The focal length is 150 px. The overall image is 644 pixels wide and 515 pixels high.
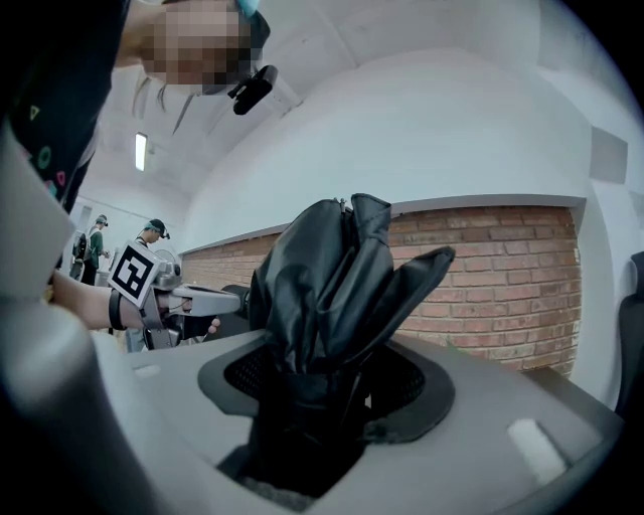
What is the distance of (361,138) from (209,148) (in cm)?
270.5

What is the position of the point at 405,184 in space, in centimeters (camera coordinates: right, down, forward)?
(30.3, -26.5, 50.5)

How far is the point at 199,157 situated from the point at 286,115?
209.8cm

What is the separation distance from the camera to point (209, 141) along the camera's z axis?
1742 millimetres

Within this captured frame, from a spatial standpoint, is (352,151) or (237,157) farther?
(237,157)

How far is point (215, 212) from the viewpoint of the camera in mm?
1520

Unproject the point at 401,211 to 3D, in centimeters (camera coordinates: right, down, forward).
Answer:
(31.8, -17.7, 57.4)

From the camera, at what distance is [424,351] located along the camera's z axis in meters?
0.062

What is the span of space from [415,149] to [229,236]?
139.7cm

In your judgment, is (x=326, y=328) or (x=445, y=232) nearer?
(x=326, y=328)

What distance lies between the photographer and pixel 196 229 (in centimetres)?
191.8

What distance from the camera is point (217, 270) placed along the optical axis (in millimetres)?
1507

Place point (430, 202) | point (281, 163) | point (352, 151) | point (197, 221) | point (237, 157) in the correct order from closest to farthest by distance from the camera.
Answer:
point (430, 202), point (352, 151), point (281, 163), point (237, 157), point (197, 221)

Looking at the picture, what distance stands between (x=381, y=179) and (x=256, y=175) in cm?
107.5

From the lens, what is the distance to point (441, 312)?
474 millimetres

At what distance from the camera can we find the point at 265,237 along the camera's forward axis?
1.118 m

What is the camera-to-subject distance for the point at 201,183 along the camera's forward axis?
8.053 feet

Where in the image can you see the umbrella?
(331, 267)
